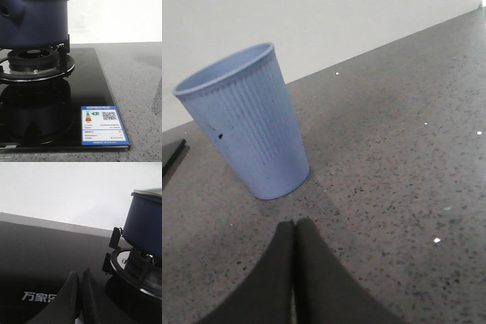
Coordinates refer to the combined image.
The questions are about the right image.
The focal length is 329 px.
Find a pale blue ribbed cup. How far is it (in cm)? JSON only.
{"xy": [245, 121], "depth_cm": 23.1}
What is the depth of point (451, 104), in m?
0.291
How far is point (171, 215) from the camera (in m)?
0.323
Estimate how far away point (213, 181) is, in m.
0.352
